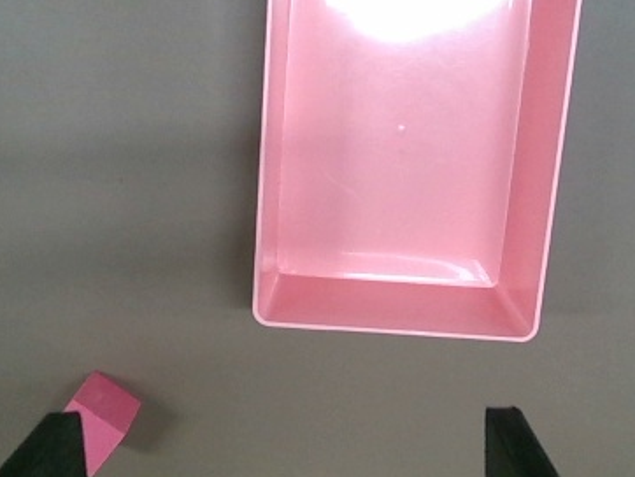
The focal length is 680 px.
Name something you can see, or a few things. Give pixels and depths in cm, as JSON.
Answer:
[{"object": "pink bin", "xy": [404, 137], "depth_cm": 63.2}]

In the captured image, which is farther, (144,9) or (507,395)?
(507,395)

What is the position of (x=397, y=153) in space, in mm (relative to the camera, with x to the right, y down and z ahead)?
(75, -81, 637)

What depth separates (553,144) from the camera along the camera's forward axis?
544 millimetres

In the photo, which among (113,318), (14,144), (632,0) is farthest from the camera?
(113,318)

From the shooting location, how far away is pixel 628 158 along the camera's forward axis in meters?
0.63

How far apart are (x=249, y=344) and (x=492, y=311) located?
0.797 ft

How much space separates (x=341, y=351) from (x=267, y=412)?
0.10 meters

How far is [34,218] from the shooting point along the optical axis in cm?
66.9

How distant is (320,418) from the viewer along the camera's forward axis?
72.5 centimetres

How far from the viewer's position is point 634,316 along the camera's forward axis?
26.75 inches

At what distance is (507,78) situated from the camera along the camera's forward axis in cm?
61.1

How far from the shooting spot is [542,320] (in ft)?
2.24

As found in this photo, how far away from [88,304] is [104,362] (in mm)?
64

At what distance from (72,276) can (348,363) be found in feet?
0.95

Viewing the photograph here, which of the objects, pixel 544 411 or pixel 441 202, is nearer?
pixel 441 202

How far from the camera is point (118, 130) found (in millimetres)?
640

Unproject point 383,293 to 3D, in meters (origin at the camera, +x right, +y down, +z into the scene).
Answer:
(0.062, 0.051, 0.646)
